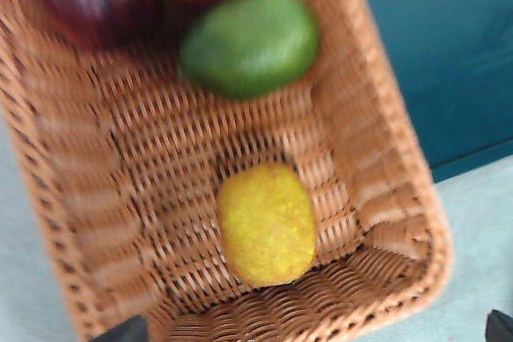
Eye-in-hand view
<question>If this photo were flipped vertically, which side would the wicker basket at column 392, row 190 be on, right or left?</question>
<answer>right</answer>
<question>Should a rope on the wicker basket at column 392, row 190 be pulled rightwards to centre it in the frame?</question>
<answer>no</answer>
